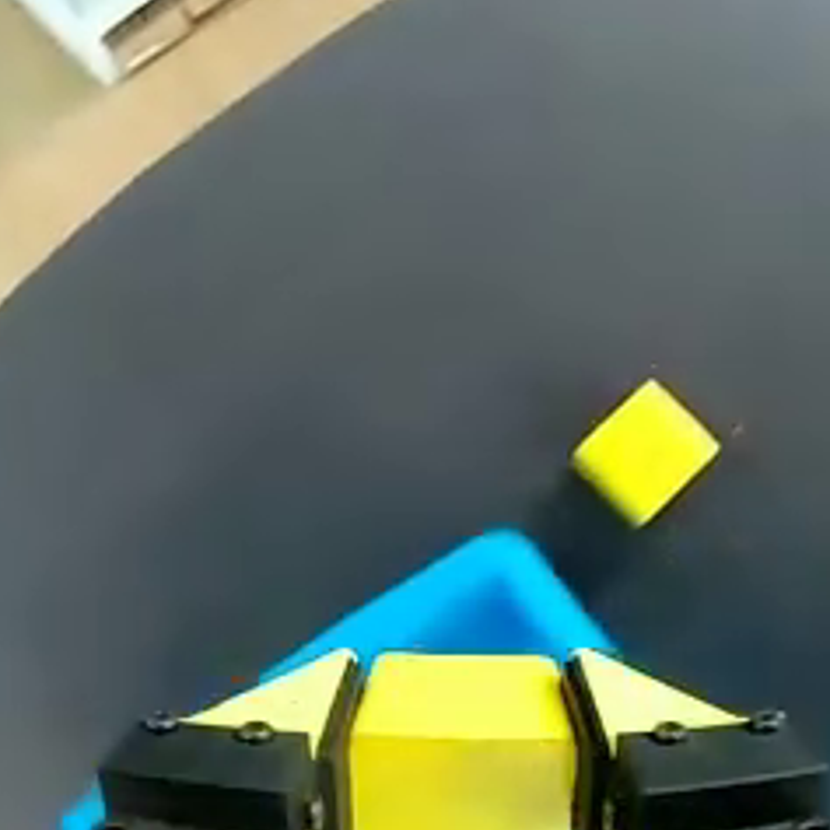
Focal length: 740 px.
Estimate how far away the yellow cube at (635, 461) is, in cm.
22.4
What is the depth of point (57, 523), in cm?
26.6
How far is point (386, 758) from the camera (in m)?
0.091
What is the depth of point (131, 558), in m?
0.257
